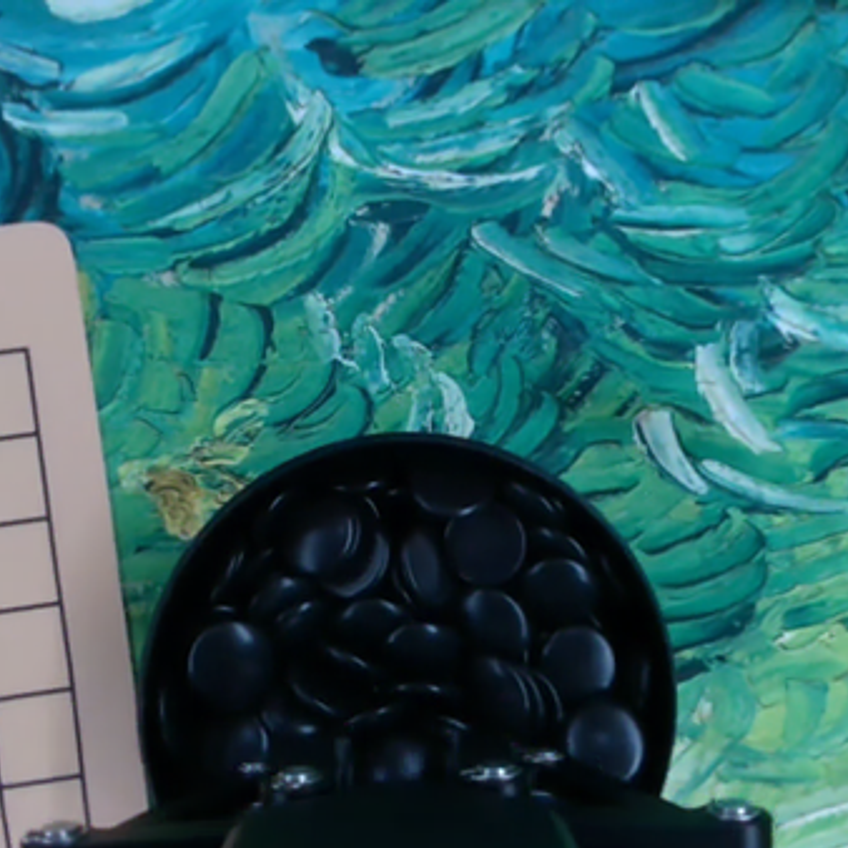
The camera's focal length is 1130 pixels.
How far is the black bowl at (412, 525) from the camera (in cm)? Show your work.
Physical span ≈ 12.4 cm
Opposite edges: (153, 622), (657, 609)
Span in the image = sqrt((657 - 153)^2 + (622 - 609)^2) = 504 px
Distance from the camera = focal length * physical span / span in the image = 1130 * 12.4 / 504 = 27.8 cm
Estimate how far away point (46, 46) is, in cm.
32.0
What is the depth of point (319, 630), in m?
0.283
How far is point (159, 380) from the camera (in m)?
0.320
